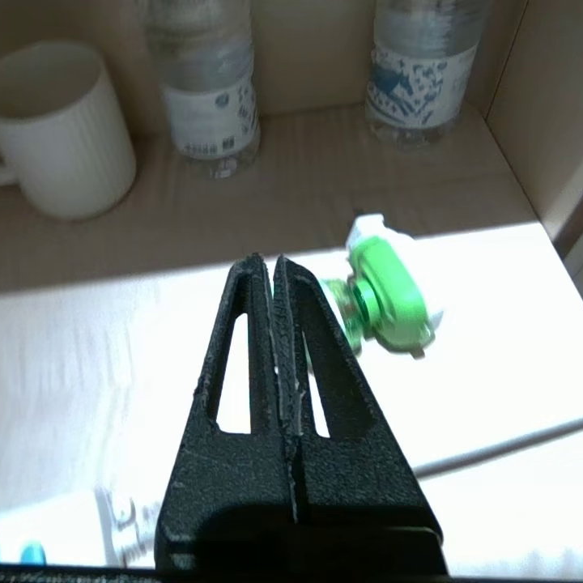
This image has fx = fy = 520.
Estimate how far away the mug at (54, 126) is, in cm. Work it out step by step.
Physical size ~ 11.7 cm
Endpoints: (24, 194), (91, 48)
Apparent size = sqrt((91 - 24)**2 + (194 - 48)**2) = 161 px
Depth = focal length * physical size / apparent size = 520 * 11.7 / 161 = 37.8 cm
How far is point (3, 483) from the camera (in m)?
0.318
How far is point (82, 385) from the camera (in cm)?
34.6
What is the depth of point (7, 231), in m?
0.414
